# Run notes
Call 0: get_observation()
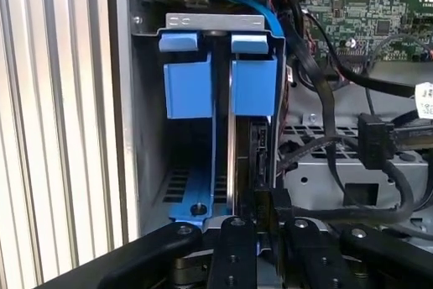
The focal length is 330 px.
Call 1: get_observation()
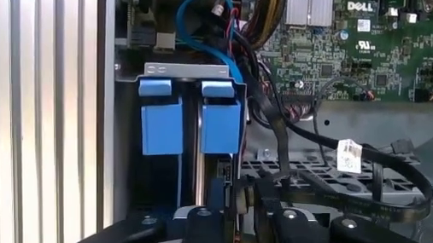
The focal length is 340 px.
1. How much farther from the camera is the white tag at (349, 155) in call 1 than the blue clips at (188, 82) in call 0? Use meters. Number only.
0.037
